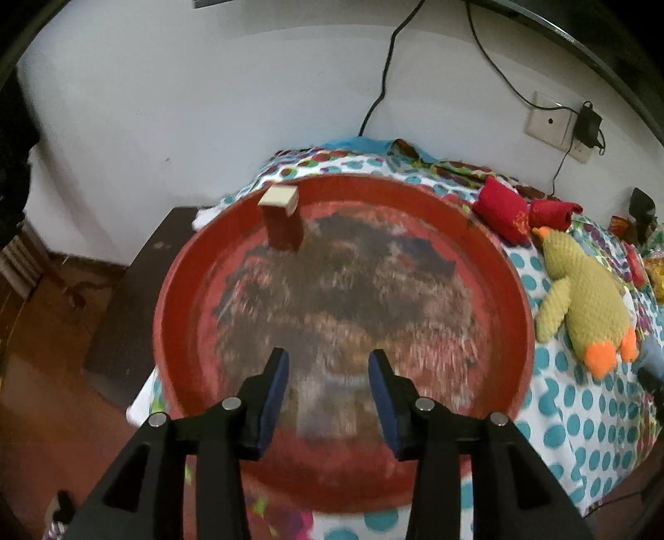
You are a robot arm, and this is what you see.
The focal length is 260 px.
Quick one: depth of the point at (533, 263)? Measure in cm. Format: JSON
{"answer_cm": 24.5}

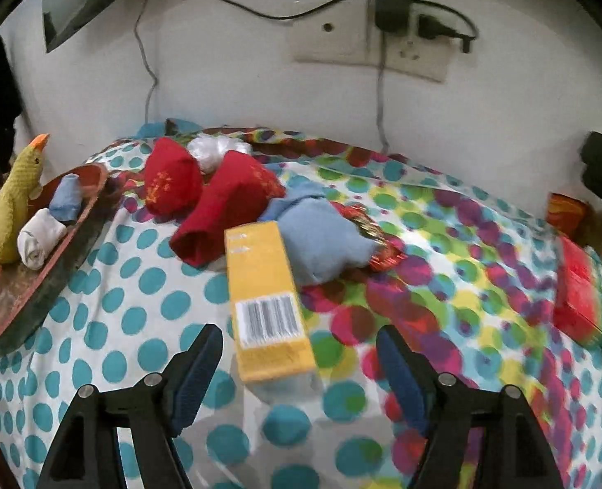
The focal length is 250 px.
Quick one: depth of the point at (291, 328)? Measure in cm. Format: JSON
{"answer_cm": 9.7}

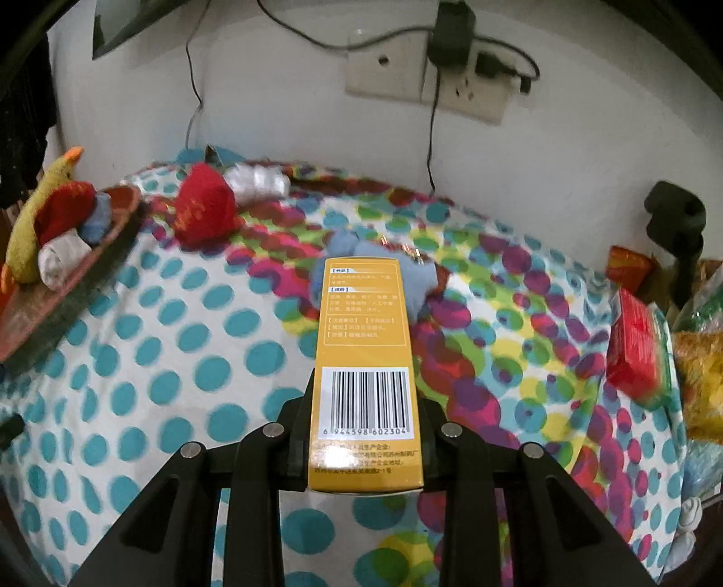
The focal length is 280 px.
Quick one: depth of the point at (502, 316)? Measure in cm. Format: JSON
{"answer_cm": 19.2}

